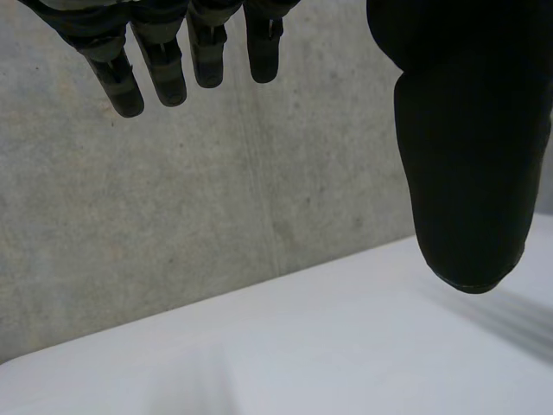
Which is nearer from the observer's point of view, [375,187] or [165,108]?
[165,108]

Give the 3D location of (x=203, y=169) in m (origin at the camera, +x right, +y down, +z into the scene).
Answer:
(-0.146, -0.082, 0.670)

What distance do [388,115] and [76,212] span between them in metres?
0.676

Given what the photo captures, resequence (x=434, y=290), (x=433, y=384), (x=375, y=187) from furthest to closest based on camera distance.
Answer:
(x=375, y=187), (x=434, y=290), (x=433, y=384)

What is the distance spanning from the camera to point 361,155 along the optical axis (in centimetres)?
76.7

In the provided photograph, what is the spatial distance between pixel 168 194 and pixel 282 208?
9.28 inches

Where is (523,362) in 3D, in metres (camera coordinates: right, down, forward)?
(0.300, 0.186, 0.410)

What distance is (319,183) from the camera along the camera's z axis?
74.7 cm

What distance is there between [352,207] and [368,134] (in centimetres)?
16.7

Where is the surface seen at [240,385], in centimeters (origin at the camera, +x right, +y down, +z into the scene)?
(-4.7, 22.6, 43.6)

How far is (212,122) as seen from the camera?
661 mm

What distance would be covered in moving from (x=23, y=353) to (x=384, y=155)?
835mm

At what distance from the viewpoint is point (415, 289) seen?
60.5 centimetres

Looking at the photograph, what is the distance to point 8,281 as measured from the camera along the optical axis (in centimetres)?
59.9

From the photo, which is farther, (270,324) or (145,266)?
(145,266)

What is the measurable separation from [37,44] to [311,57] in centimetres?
49.1

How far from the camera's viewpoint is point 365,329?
1.671 feet

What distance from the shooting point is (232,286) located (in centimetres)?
72.3

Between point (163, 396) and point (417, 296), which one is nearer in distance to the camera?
point (163, 396)

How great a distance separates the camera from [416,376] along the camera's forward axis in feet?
1.342

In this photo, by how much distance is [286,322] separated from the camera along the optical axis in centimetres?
56.4

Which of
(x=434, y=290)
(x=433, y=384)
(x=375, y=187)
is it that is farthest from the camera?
(x=375, y=187)

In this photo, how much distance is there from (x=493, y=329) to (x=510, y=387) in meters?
0.116
